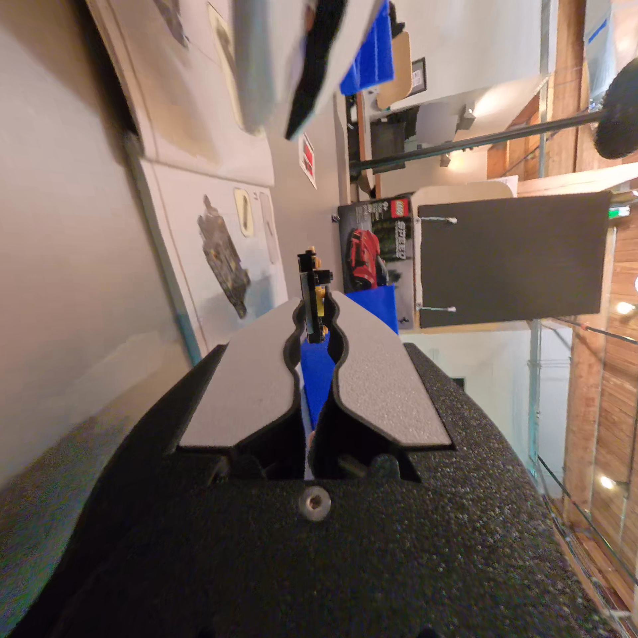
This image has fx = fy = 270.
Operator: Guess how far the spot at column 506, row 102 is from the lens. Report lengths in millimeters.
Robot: 4108
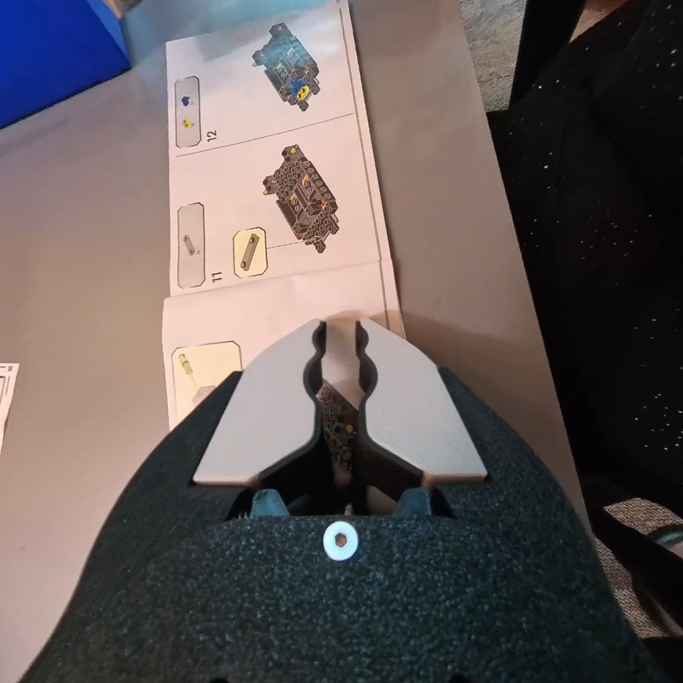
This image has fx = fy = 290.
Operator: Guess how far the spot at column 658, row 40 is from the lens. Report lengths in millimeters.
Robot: 136
